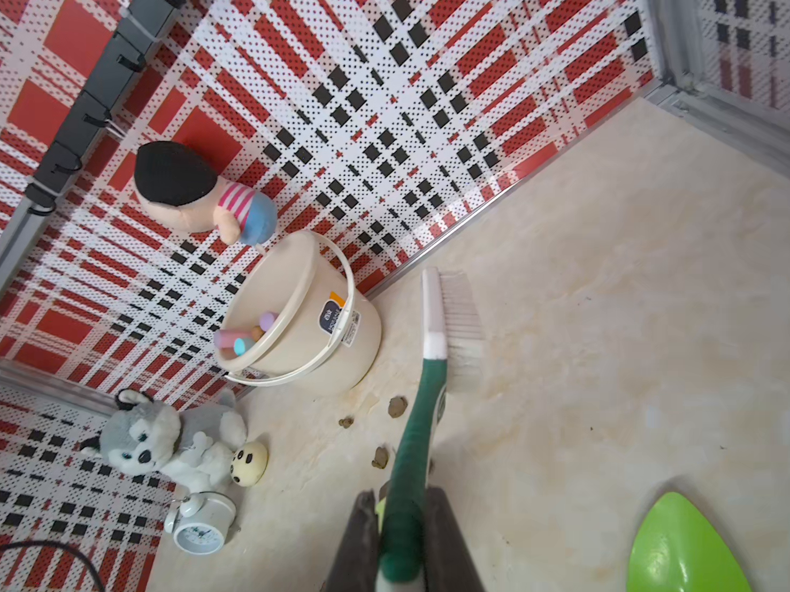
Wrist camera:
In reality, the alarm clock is 9.6 cm wide.
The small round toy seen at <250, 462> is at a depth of 61.5 cm.
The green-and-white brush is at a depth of 16.1 cm.
